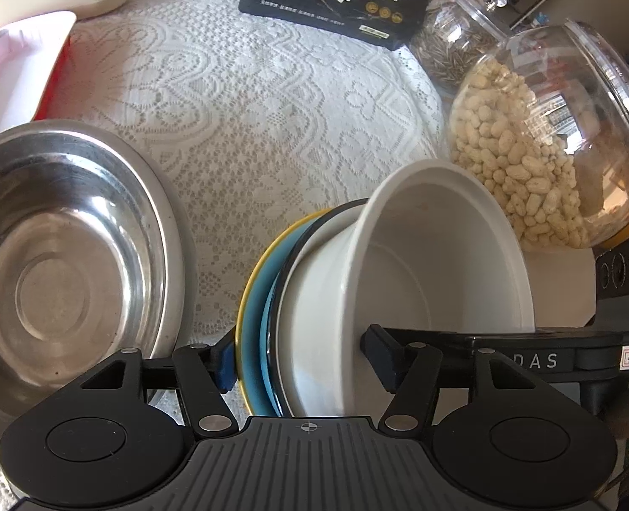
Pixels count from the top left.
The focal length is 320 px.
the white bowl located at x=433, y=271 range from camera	174 mm.
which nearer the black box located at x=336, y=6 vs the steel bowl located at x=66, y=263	The steel bowl.
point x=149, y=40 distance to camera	230 mm.
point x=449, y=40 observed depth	342 mm.
